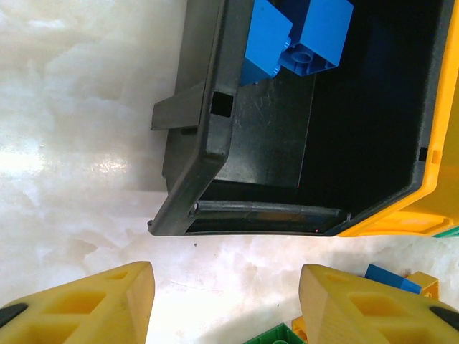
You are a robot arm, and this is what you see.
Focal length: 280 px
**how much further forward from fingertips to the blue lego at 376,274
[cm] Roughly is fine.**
Approximately 12 centimetres.

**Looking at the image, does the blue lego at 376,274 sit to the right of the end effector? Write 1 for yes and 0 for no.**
1

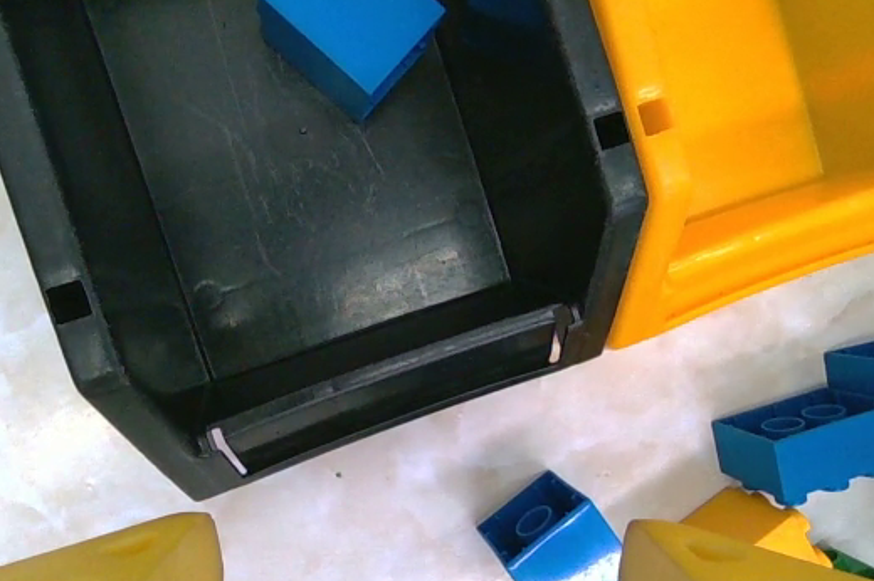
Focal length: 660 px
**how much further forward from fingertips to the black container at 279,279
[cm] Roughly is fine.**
Approximately 12 centimetres.

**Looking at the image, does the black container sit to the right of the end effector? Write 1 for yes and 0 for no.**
0

